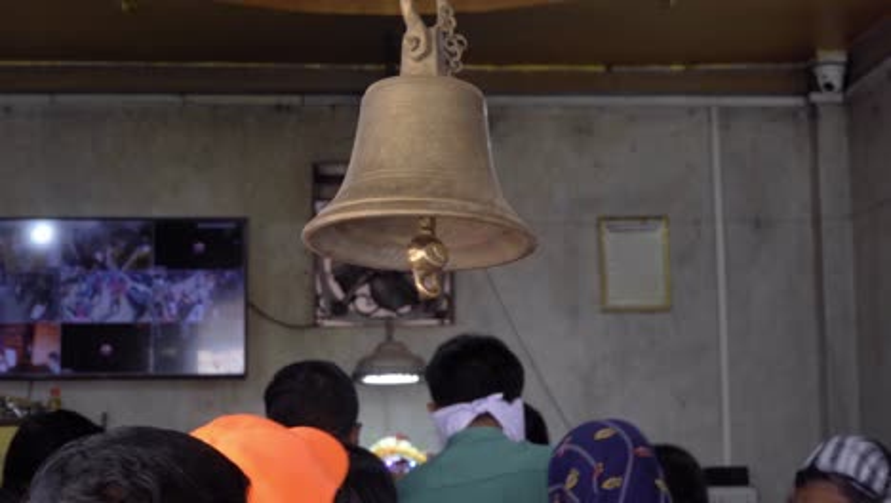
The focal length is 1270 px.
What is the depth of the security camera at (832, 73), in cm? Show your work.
Opposite edges: (830, 49), (830, 92)
True span ≈ 22.2 cm
Apparent span = 92 - 49 = 43 px
Depth = focal length * true span / apparent span = 1270 * 22.2 / 43 = 655.7 cm
